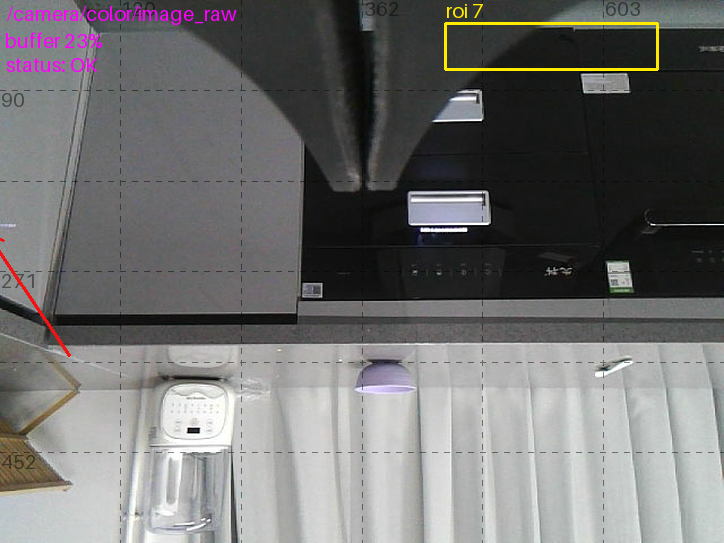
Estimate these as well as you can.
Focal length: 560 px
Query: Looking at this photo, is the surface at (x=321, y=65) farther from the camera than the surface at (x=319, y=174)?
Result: No.
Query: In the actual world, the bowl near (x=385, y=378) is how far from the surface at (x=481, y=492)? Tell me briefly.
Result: Somewhere around 0.613 m.
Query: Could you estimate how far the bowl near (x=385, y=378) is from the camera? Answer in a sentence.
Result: That's 1.158 m.
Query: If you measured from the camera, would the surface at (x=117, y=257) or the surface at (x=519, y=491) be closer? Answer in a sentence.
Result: The surface at (x=117, y=257) is closer.
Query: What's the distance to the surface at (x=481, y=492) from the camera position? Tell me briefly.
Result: Maybe 1.553 m.
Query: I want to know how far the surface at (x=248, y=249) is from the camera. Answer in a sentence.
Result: It's about 1.108 m away.
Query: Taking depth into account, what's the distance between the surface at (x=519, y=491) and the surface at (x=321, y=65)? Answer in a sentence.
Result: I get 1.664 m.
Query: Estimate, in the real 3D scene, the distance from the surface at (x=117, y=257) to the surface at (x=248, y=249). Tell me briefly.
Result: Around 0.253 m.
